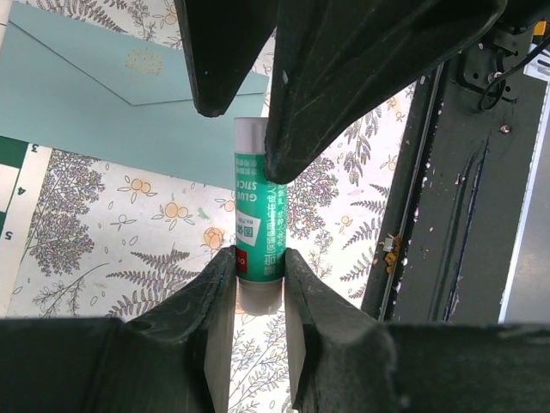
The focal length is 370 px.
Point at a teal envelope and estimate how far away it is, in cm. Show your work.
Location: (90, 96)
Endpoints: (109, 160), (141, 41)
Size in the image = √((141 - 109)² + (160 - 41)²) = 123 px
Actual size ≈ 10.8 cm
Depth = focal length · actual size / size in the image = 370 · 10.8 / 123 = 32.5 cm
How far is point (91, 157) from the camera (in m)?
0.310
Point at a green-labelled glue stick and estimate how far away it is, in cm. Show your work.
Location: (259, 194)
Endpoints: (260, 117), (262, 314)
Size in the image = √((262 - 260)² + (314 - 117)²) = 197 px
Actual size ≈ 7.2 cm
Depth = focal length · actual size / size in the image = 370 · 7.2 / 197 = 13.5 cm
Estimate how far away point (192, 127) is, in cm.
32.7
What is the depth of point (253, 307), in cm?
14.1
